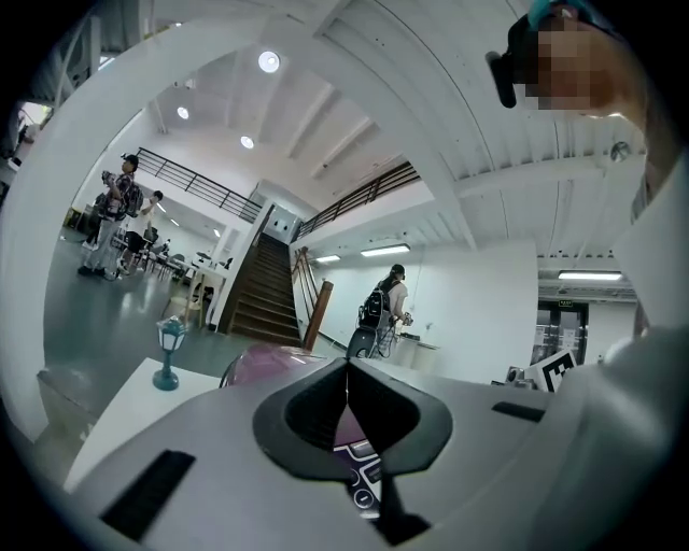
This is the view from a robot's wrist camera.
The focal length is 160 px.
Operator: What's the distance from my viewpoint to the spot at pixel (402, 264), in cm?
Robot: 334 cm.
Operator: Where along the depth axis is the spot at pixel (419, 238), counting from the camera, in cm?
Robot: 292 cm.
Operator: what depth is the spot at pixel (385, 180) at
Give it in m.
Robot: 2.92 m.
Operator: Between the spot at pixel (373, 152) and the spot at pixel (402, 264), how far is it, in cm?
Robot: 459 cm.
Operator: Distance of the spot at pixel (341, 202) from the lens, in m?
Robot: 4.15 m.
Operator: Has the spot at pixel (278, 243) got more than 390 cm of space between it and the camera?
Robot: Yes.
